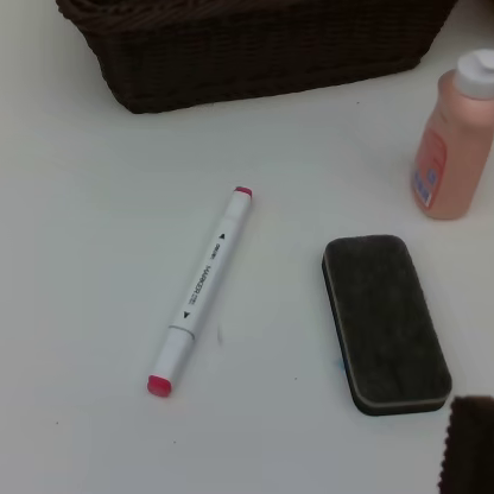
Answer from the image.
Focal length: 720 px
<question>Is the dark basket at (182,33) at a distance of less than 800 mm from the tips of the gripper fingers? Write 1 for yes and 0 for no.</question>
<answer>1</answer>
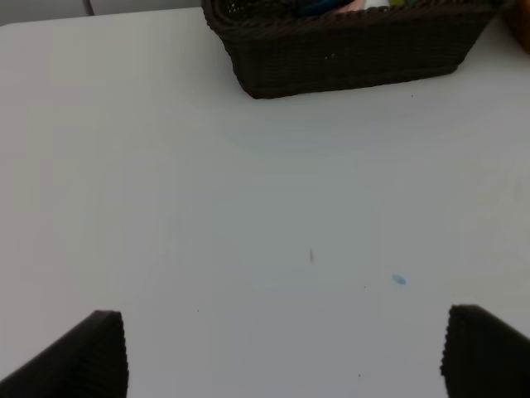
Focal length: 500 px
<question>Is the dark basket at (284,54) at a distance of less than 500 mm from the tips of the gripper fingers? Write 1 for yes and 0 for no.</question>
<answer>1</answer>
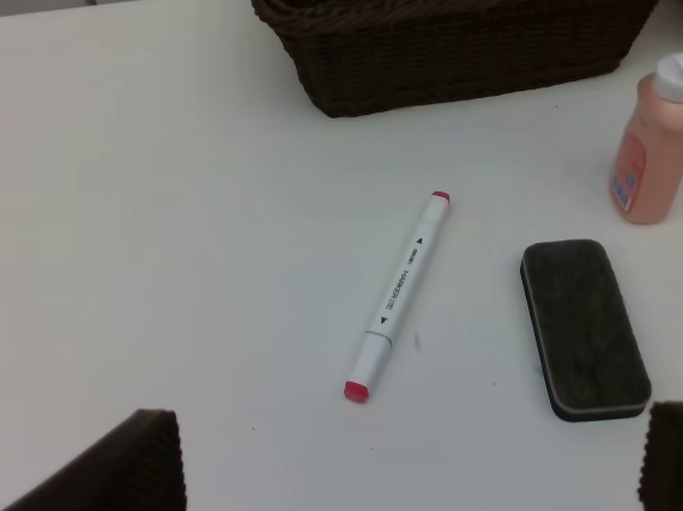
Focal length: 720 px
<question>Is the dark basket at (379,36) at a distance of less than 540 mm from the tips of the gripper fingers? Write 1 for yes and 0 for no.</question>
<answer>1</answer>
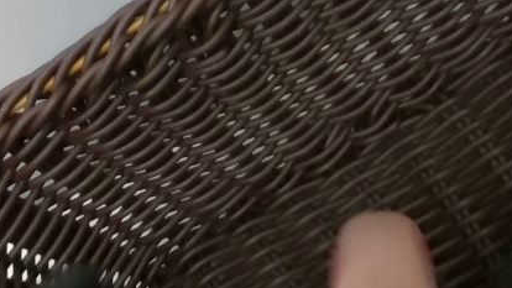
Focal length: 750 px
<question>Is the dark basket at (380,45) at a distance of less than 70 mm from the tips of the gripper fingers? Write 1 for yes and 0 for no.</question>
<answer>0</answer>
